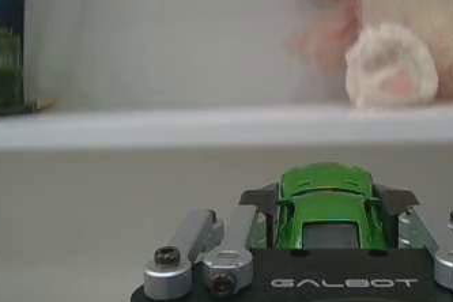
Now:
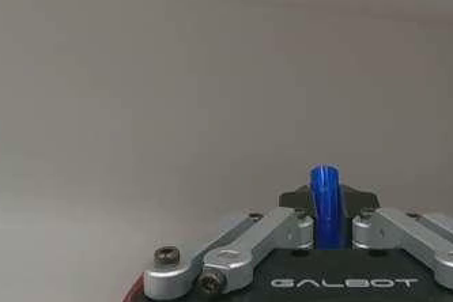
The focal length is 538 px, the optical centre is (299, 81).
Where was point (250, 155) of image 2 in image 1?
out of view
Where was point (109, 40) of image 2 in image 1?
[383, 155]
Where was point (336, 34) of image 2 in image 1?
out of view
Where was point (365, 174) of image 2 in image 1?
out of view
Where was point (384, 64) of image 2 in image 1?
out of view
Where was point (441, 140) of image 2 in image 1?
out of view
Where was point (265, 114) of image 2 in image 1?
out of view
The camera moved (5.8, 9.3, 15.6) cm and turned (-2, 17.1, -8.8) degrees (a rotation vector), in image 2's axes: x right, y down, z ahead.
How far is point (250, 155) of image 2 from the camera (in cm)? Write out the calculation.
In image 1: out of view, so can't triangulate
Estimated depth ≈ 44.6 cm
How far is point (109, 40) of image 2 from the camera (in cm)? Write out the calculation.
In image 1: (383, 155)
Lens distortion: small
Corrected for the turn = (383, 155) rotated by (2, -17.1, 8.8) degrees = (211, 136)
Shift in x = 211 - 109 = 102 px
Pixels from centre = 211 - 299 = -88 px
Depth = (focal length * move right - pixels from centre * move ahead) / shift = (538 * 5.8 - (-88) * 15.6) / 102 = (3120.4 - (-1372.8)) / 102 = 4493.2 / 102 = 44.1 cm
